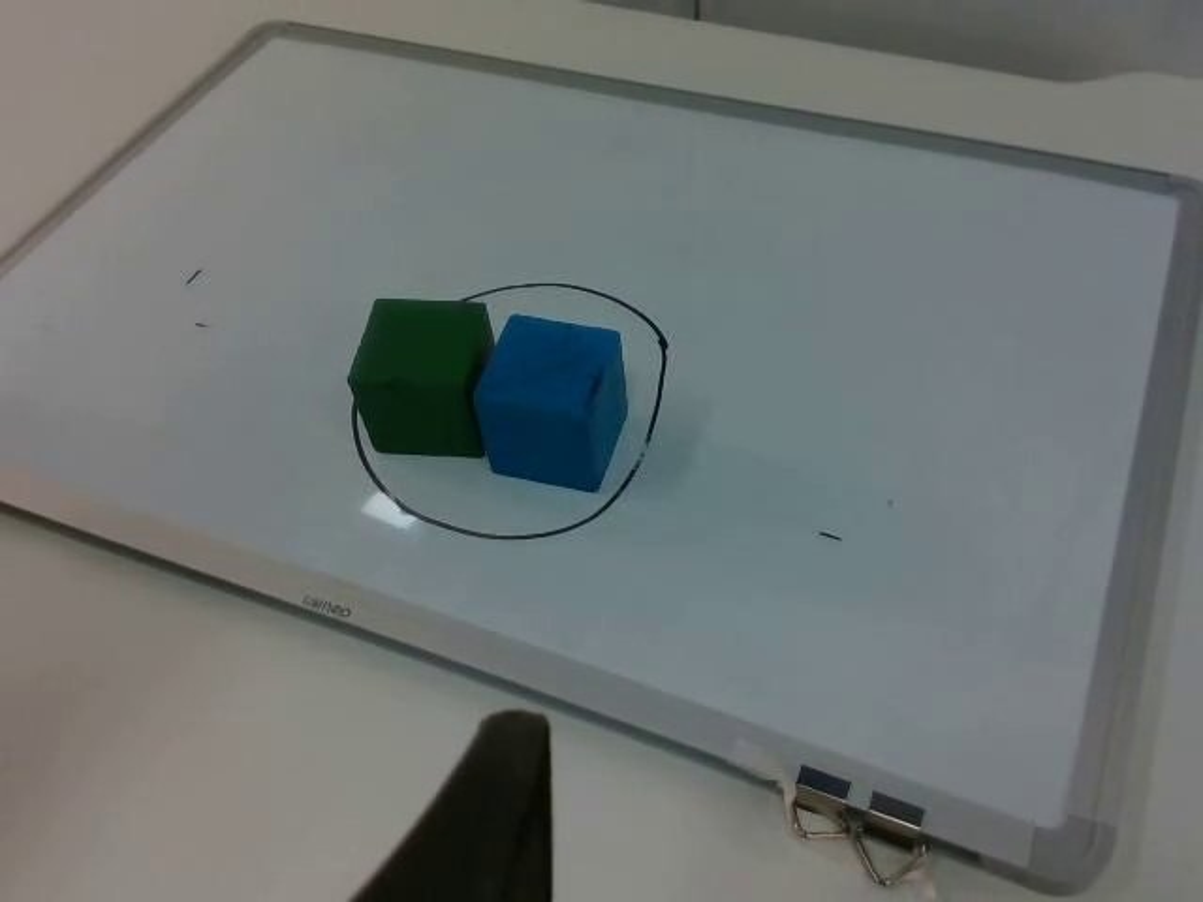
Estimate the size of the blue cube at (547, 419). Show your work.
Actual size: about 6.9 cm
Endpoints: (537, 481), (565, 322)
Size in pixels = sqrt((565 - 537)^2 + (481 - 322)^2) = 161 px
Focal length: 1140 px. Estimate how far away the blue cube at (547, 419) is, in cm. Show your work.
Distance from the camera = focal length * actual size / size in pixels = 1140 * 6.9 / 161 = 48.9 cm
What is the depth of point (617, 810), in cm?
40.3
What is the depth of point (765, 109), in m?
0.66
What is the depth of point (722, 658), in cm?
43.5
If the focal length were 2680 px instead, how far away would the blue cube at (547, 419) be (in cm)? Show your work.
Distance from the camera = focal length * actual size / size in pixels = 2680 * 6.9 / 161 = 114.9 cm
